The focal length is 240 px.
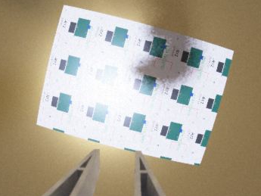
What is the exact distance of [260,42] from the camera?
1.192 feet

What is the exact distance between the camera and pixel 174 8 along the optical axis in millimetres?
359

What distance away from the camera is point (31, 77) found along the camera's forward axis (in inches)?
14.93

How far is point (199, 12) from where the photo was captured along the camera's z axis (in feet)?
1.176

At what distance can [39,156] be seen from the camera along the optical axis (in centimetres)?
40.0
